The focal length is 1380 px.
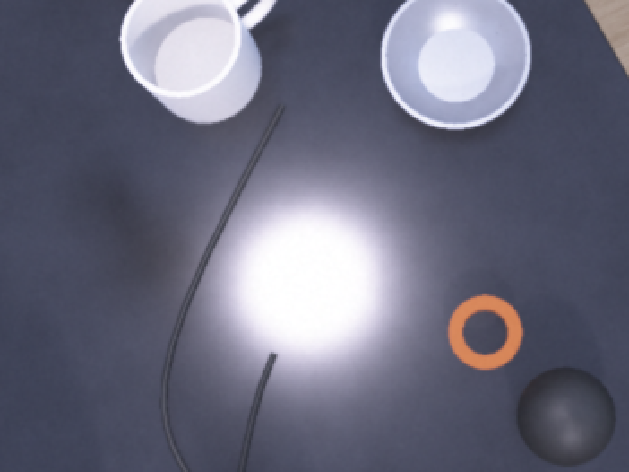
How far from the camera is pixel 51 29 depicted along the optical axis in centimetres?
103.9

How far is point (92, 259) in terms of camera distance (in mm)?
1015

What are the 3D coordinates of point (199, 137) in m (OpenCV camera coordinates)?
(-0.085, -0.073, 1.017)

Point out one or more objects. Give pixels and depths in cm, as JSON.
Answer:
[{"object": "mug", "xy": [198, 45], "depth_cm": 102.1}, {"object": "bowl", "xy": [456, 56], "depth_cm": 99.8}]

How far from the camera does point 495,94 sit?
38.73 inches

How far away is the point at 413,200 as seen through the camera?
993mm

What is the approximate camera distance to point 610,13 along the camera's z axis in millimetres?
1762

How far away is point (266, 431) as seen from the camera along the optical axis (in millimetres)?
986

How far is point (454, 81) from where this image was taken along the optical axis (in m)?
0.996

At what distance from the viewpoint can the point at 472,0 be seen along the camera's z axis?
38.74 inches
